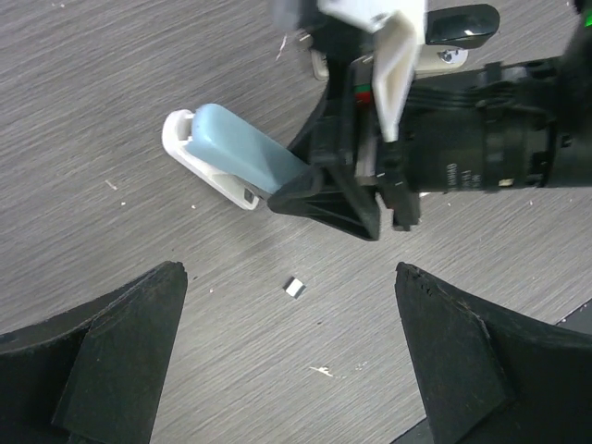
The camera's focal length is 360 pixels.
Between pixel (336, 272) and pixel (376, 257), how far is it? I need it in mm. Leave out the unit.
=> 42
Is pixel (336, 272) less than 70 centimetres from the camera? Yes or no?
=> Yes.
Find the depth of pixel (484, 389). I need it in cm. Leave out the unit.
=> 8.1
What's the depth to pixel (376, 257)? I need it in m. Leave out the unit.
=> 0.340
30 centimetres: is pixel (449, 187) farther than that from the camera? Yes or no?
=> No.
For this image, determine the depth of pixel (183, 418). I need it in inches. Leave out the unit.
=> 12.1
